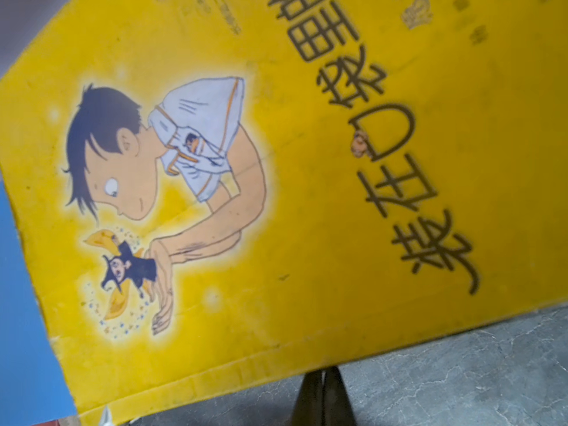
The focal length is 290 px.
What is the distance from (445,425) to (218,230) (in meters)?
0.238

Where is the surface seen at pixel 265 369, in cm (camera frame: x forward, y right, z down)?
(9.0, -0.5, 4.5)

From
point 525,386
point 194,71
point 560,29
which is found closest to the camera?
point 560,29

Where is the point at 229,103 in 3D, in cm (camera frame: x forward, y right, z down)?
(9.7, -1.7, -3.3)

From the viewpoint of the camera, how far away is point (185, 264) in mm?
106

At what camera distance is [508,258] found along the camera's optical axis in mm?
60

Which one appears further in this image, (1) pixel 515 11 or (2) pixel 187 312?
(2) pixel 187 312

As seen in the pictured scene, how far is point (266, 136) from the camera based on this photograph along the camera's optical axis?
90 millimetres

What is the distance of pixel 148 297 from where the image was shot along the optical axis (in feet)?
0.377

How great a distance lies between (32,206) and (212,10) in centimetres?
11.2

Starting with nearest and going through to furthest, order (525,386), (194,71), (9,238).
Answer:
(194,71) < (525,386) < (9,238)

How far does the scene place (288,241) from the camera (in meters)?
0.086

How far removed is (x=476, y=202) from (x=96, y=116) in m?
0.136

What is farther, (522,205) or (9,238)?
(9,238)

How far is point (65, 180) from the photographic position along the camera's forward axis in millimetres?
133

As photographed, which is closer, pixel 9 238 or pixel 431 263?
pixel 431 263

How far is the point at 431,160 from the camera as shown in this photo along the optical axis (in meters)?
0.068

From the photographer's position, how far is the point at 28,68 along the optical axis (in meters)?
0.141

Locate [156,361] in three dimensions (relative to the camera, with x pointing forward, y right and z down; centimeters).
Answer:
(11.4, -4.6, 5.1)

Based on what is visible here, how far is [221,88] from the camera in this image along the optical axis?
0.099m

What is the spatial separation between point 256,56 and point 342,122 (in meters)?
0.035

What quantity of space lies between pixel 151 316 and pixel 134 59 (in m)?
0.088

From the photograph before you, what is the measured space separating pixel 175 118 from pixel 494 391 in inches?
10.33
